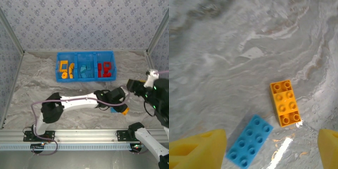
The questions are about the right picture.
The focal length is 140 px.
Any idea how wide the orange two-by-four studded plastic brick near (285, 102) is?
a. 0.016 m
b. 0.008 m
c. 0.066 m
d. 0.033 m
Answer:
d
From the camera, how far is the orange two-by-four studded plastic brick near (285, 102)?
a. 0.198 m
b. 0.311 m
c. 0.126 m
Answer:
a
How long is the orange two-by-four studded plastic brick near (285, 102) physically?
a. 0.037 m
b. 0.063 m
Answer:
b
